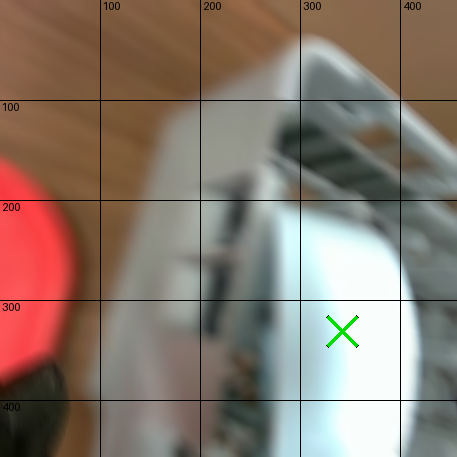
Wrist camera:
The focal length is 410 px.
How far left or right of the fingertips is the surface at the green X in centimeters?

right 2.6 centimetres

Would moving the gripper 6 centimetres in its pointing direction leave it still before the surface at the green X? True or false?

false

